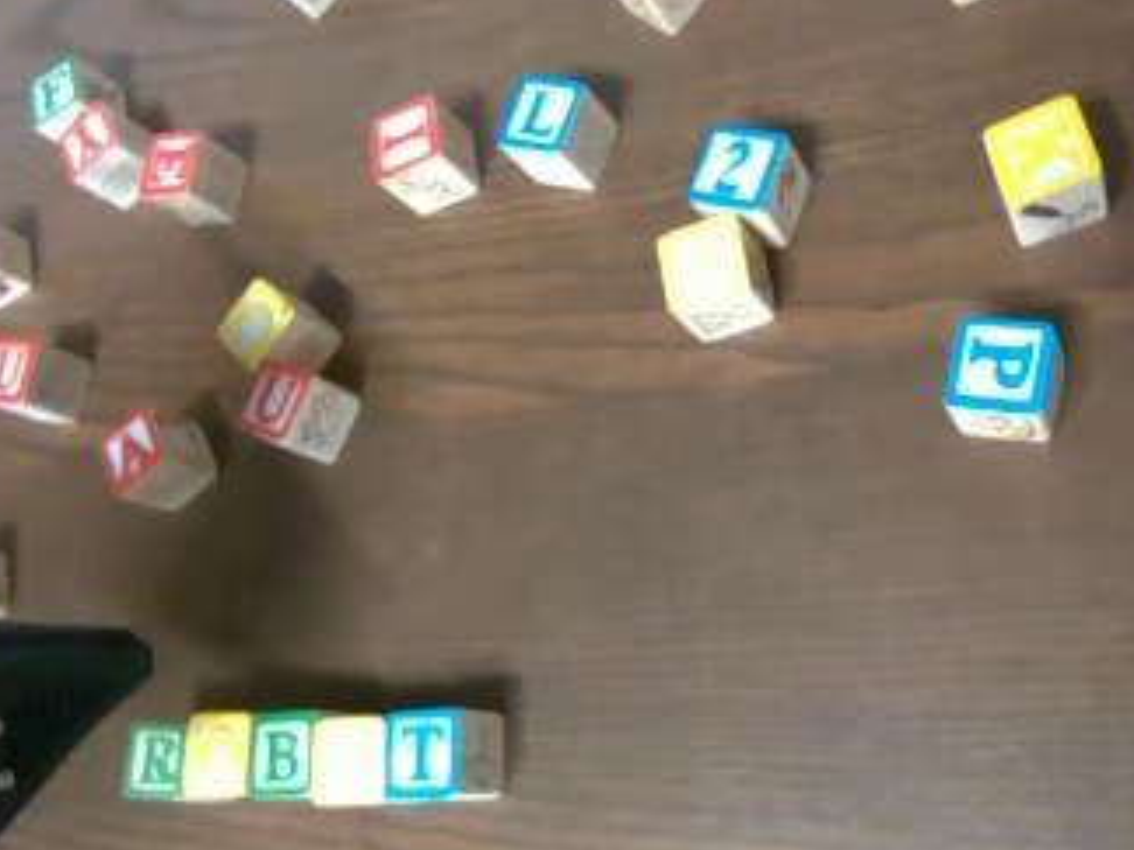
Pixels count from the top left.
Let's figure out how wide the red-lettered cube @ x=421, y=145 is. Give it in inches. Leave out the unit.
1.7
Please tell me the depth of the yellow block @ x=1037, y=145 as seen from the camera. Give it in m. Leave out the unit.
0.354
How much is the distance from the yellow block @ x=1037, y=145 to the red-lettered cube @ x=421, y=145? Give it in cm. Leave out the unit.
23.7
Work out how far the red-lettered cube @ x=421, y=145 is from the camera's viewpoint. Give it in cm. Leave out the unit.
44.4
